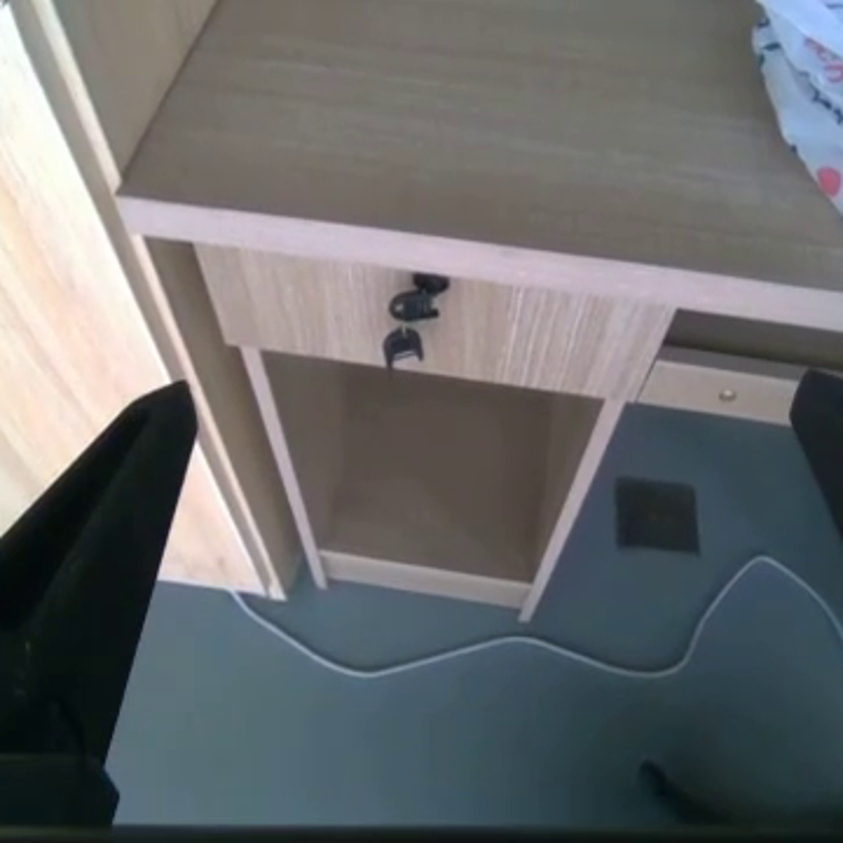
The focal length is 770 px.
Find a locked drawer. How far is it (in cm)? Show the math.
Location: (509, 336)
Edges: (212, 295), (653, 354)
Apparent size = √((653 - 212)² + (354 - 295)²) = 445 px
Real size ≈ 28.3 cm
Distance = focal length · real size / apparent size = 770 · 28.3 / 445 = 49.0 cm
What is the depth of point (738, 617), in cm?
102.6
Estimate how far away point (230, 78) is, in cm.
46.7
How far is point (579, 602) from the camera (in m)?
1.02
